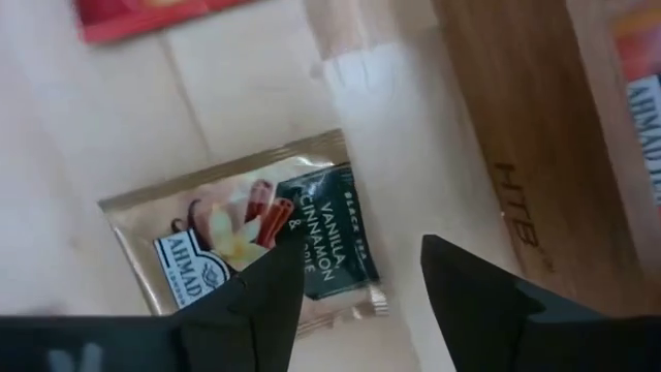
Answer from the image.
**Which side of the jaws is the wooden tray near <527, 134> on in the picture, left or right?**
right

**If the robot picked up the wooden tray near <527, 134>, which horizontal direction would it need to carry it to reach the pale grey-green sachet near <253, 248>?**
left

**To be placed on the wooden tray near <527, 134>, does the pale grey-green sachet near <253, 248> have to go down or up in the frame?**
up

